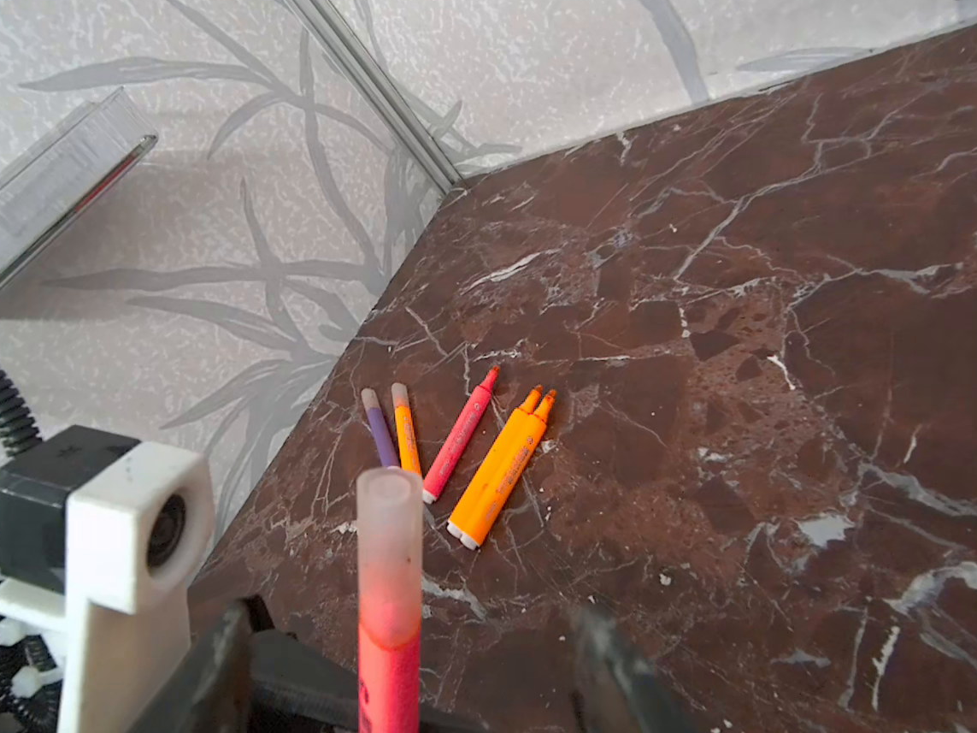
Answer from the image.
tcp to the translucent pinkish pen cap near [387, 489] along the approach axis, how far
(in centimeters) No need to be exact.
4
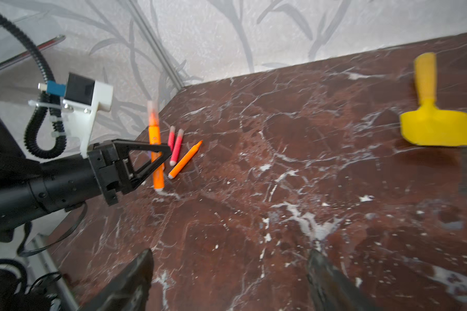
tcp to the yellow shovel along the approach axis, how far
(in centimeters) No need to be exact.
18
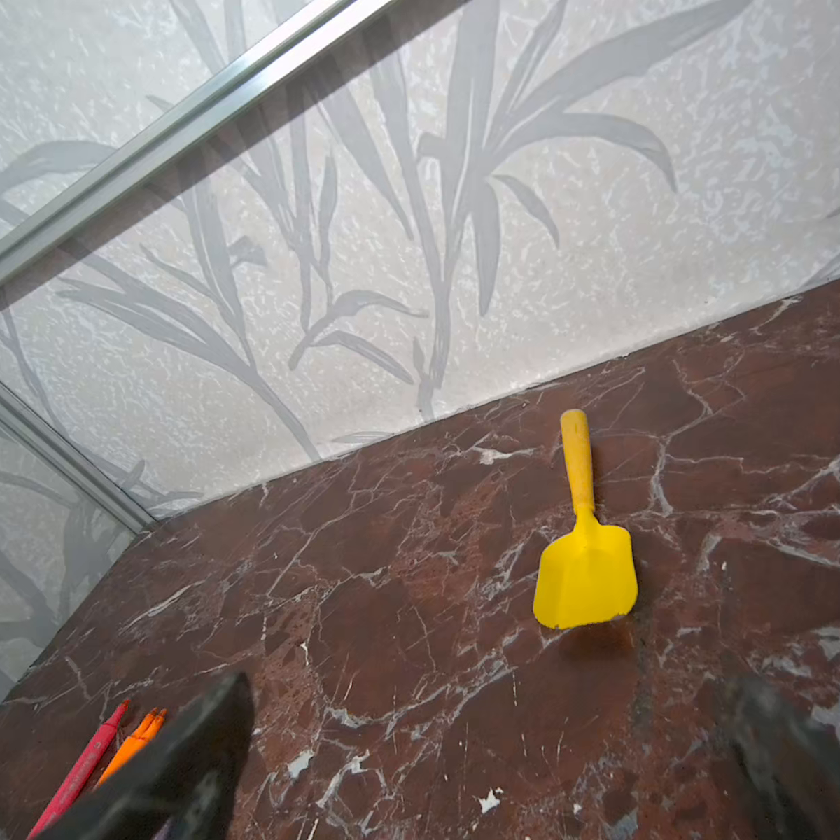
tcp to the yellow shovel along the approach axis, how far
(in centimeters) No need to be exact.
18
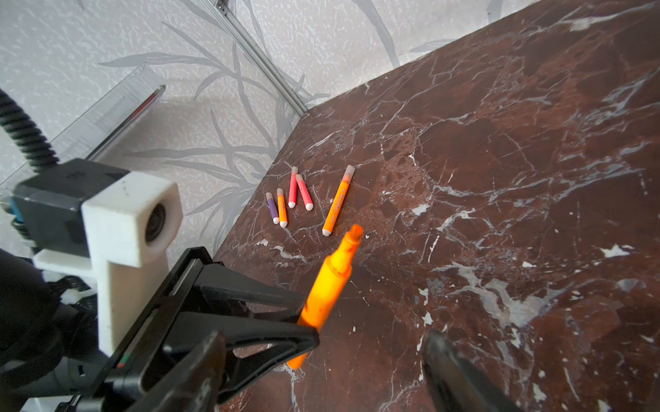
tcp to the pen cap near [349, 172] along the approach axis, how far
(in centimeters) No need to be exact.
34
